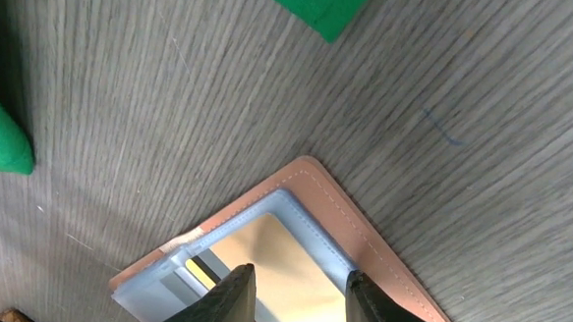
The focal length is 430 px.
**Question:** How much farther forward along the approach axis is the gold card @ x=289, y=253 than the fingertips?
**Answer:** 0.006 metres.

